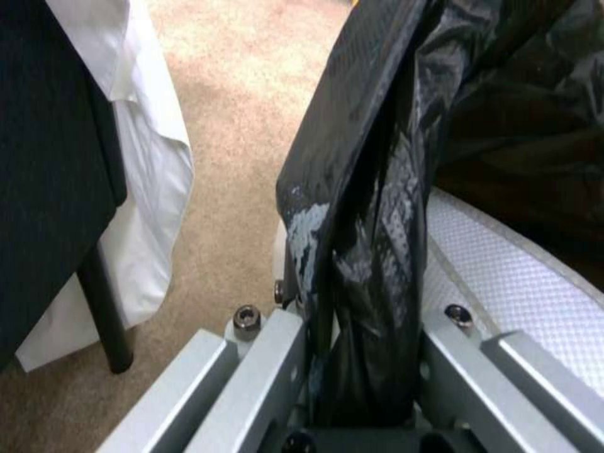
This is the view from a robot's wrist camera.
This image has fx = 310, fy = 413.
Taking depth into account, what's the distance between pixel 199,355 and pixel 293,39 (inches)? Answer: The distance is about 40.4 inches.
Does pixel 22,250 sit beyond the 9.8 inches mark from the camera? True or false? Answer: false
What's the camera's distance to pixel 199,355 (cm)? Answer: I'd say 7.7 centimeters.
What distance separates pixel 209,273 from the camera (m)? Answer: About 0.473 meters.
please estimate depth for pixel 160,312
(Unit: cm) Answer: Roughly 42.5 centimeters from the viewpoint.
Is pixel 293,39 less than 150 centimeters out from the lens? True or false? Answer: true
